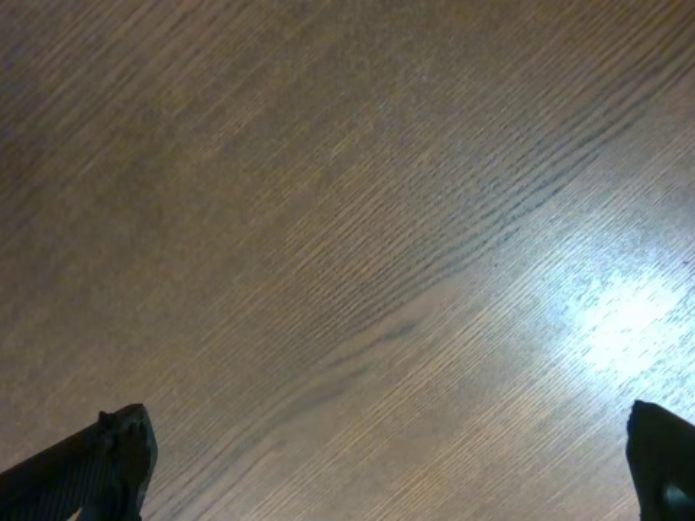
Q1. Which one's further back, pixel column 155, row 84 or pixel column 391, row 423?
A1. pixel column 391, row 423

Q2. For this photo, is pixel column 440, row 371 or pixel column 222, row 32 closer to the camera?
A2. pixel column 222, row 32

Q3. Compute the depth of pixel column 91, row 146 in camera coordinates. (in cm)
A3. 22.7

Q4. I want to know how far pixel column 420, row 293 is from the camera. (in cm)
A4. 24.9

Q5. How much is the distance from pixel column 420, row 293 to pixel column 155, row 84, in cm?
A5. 16.3

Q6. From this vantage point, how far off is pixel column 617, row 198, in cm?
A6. 24.4

